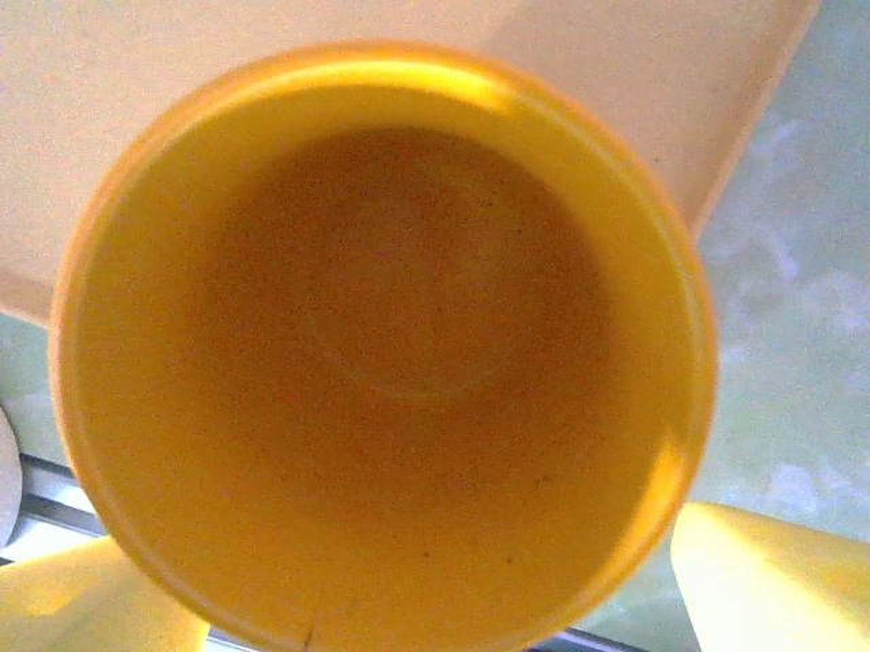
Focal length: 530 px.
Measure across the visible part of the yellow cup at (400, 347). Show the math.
True span ≈ 7.8 cm
Edges: (50, 347), (714, 347)
Span in the image = 714 − 50 = 664 px
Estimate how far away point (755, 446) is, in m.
0.172
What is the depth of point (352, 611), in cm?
8.0
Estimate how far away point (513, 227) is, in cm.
14.5
